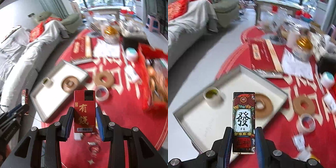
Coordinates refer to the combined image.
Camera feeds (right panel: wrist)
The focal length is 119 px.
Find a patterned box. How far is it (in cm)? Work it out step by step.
Position in the image: (243, 121)
Edges: (243, 154), (244, 92)
Span in the image = √((244 - 243)² + (154 - 92)²) = 62 px
Actual span ≈ 6.5 cm
Distance from the camera = focal length × actual span / span in the image = 119 × 6.5 / 62 = 12.5 cm
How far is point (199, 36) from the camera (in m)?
1.222
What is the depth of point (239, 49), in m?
0.543
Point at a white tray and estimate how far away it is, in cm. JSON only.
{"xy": [207, 124], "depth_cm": 31.8}
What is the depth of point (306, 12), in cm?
255.8
